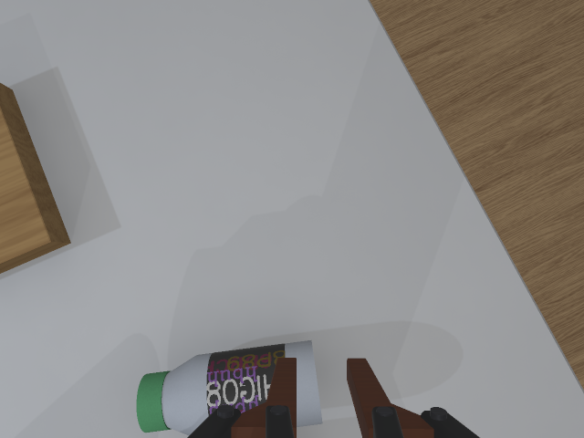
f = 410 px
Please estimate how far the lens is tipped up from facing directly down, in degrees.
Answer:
6
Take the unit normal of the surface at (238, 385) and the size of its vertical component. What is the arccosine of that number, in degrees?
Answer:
23
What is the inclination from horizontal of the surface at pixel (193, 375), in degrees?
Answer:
44
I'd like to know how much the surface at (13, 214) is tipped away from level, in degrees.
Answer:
0
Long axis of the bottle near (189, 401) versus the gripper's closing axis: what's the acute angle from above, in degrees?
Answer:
8
